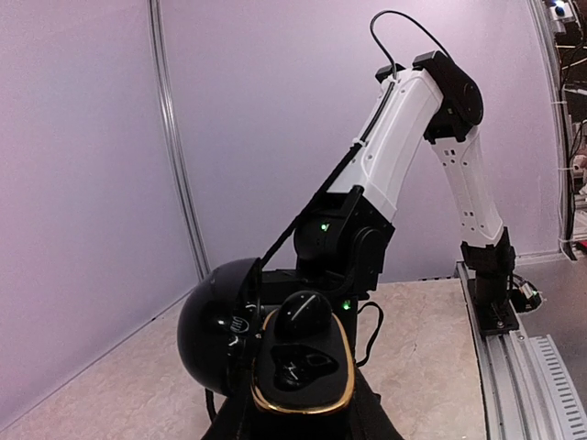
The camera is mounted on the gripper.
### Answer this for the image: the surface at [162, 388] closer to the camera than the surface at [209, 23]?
yes

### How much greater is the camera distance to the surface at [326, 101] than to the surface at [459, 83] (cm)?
around 41.2 centimeters

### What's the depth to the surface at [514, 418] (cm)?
around 26.7 centimeters

